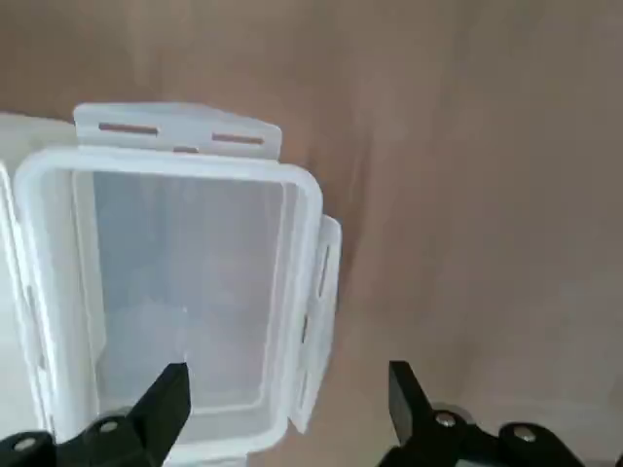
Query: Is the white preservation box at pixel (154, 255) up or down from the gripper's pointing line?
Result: Go up.
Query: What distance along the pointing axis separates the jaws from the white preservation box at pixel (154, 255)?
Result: 15.2 centimeters ahead.
